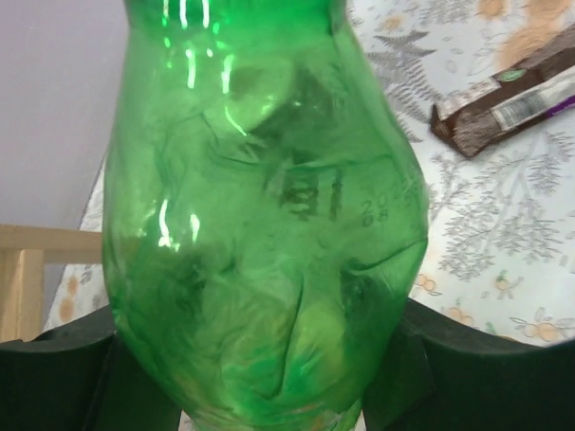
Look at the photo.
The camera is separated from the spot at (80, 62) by 50 cm.
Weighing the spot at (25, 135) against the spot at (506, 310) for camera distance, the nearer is the spot at (506, 310).
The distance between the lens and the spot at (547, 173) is 28 cm.
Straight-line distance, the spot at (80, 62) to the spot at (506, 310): 58 cm.
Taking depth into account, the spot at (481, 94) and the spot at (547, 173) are 8 cm apart.
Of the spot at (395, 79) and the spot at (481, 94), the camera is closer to the spot at (481, 94).
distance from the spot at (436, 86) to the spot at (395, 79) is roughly 4 cm
